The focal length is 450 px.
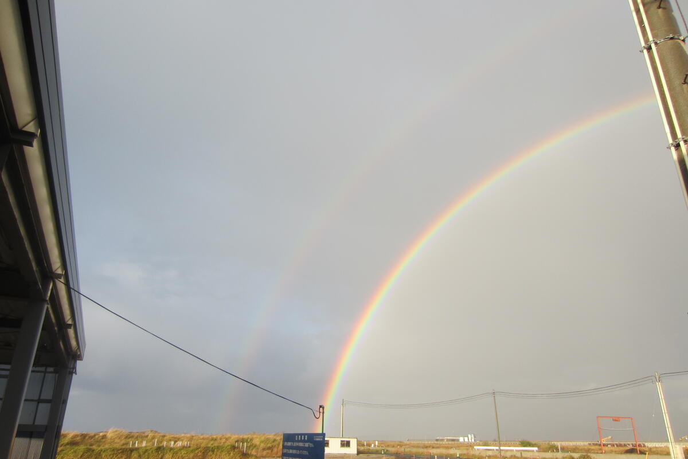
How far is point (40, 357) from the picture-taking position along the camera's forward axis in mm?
27438

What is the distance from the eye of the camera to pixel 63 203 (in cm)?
1138

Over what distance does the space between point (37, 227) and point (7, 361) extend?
23.7 metres

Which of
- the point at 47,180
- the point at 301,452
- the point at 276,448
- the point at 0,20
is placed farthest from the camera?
the point at 276,448

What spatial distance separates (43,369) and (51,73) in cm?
2870

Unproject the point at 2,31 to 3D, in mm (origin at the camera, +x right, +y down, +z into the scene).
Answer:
(-4114, -2390, 5465)

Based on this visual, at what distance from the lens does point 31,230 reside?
10.9m

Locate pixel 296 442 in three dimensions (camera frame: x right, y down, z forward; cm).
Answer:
(-202, 898, 1909)

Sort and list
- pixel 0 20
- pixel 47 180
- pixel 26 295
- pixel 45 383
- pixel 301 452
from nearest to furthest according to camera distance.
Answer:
pixel 0 20
pixel 47 180
pixel 26 295
pixel 301 452
pixel 45 383

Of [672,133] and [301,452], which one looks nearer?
[672,133]

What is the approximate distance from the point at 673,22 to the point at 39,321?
17267 mm

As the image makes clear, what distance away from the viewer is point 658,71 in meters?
7.71

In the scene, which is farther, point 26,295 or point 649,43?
point 26,295

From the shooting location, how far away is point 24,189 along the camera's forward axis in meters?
9.12

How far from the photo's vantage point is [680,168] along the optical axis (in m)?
7.02

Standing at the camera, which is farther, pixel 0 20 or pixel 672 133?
pixel 672 133

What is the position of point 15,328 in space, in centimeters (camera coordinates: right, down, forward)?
(-1526, 458, 2105)

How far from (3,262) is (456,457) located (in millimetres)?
58009

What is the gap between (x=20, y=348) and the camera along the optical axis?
1298 cm

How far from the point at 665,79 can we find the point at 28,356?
54.4 feet

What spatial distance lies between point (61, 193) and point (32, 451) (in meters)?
23.3

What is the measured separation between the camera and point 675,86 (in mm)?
7273

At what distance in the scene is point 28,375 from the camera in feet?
42.9
